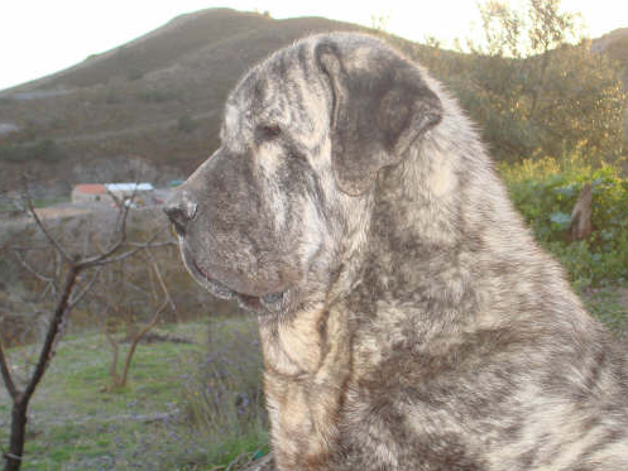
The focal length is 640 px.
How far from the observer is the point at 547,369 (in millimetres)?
1923

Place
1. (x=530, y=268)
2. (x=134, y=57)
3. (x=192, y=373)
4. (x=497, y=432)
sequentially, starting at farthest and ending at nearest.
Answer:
(x=134, y=57) > (x=192, y=373) > (x=530, y=268) > (x=497, y=432)

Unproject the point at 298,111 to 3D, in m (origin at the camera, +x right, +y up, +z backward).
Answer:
(-0.06, 0.47, -2.44)

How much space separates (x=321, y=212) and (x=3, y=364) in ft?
15.7

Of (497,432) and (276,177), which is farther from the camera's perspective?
(276,177)

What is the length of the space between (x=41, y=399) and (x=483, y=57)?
64.4 feet

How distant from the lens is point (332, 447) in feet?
6.68

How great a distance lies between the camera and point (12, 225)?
13.4m

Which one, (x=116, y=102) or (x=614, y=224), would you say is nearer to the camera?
(x=614, y=224)

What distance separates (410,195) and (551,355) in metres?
0.71

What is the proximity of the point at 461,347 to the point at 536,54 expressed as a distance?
977 inches

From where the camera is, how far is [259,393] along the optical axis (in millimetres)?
8107

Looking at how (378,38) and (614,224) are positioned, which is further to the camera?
(614,224)

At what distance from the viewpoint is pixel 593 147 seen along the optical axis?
22.2 metres

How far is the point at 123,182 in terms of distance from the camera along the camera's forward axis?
1712 centimetres

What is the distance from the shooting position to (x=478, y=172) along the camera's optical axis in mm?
2347

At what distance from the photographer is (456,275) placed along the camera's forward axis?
2.05 m

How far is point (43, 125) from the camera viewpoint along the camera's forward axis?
48.8 m

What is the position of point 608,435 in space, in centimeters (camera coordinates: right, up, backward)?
(87, -59, -185)

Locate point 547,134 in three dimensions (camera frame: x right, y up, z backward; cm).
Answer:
(862, 373, -2329)

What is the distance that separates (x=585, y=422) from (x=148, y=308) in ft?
58.4

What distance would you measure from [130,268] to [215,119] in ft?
116

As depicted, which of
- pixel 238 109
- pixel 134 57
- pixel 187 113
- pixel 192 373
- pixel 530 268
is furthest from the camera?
pixel 134 57
